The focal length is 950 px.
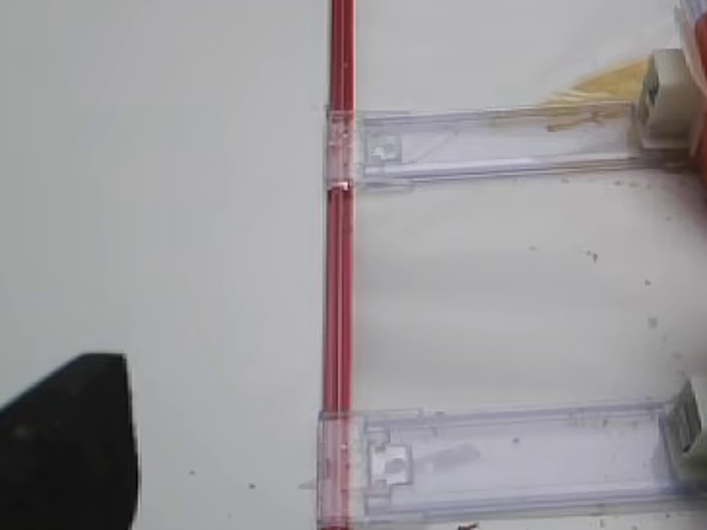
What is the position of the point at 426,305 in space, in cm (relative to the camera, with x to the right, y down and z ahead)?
(2.8, 1.6, 36.6)

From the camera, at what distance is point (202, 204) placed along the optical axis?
0.402m

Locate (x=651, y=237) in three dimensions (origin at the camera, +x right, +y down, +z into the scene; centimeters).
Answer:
(11.8, -1.1, 36.9)

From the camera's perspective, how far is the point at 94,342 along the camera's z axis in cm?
37.5

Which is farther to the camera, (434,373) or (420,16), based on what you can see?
(420,16)

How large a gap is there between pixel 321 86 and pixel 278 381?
0.464 feet

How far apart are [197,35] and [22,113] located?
0.278ft

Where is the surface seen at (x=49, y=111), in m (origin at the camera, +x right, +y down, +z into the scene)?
(-0.135, -0.069, 0.436)

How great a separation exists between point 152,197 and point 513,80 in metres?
0.164

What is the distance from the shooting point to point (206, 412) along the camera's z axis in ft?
1.168

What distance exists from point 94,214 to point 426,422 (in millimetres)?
166

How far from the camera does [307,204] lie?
39.5cm

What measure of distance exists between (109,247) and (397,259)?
117mm

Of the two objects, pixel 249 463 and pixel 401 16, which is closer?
pixel 249 463

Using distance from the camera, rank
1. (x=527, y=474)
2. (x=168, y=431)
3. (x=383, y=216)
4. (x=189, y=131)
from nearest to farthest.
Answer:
(x=527, y=474)
(x=168, y=431)
(x=383, y=216)
(x=189, y=131)

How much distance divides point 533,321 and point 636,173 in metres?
0.081

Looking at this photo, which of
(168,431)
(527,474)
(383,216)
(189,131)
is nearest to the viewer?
(527,474)

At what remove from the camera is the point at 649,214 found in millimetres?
374

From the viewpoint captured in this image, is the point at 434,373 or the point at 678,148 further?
the point at 678,148

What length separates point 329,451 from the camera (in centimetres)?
34.3

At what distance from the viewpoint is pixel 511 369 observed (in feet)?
1.146

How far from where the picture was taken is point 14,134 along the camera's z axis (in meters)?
0.431

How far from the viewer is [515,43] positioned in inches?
16.81
